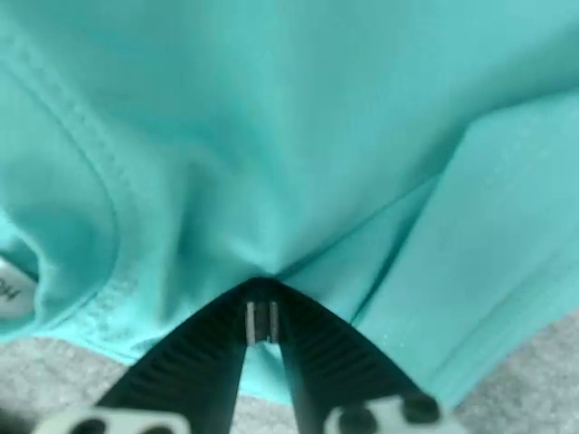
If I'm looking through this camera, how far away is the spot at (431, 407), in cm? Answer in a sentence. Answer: In this image, the depth of the spot at (431, 407) is roughly 7.6 cm.
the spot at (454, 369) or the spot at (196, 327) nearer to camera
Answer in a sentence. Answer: Comparing how far the spot at (454, 369) and the spot at (196, 327) are from the camera, the nearer is the spot at (196, 327).
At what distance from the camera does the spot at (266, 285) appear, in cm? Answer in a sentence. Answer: Seen from the camera, the spot at (266, 285) lies at a depth of 11.7 cm.
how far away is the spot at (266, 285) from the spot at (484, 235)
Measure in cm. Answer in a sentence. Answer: The estimated distance from the spot at (266, 285) to the spot at (484, 235) is 6.2 cm.
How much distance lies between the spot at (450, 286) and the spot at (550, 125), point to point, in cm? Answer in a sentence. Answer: As the crow flies, the spot at (450, 286) to the spot at (550, 125) is 5.0 cm.
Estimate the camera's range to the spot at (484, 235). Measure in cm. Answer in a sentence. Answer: The spot at (484, 235) appears at a camera distance of 11.2 cm.
